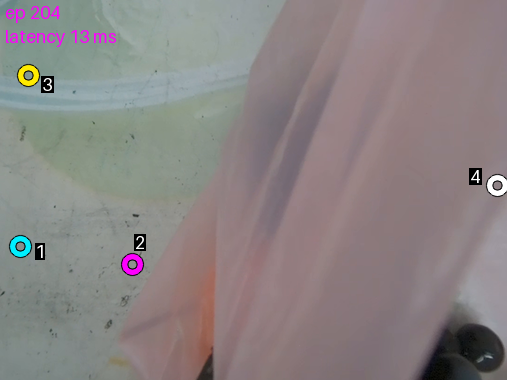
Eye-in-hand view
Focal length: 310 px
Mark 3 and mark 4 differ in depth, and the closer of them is mark 4.
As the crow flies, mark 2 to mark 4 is 19.0 centimetres.
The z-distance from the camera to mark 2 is 15.7 centimetres.
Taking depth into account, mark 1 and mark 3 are 9.3 centimetres apart.
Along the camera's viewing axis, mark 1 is 16.0 centimetres out.
